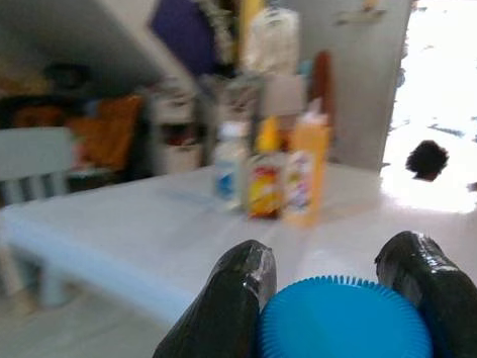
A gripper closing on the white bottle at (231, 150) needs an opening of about five centimetres.
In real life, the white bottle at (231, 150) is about thirteen centimetres long.
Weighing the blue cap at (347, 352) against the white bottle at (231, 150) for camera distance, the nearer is the blue cap.
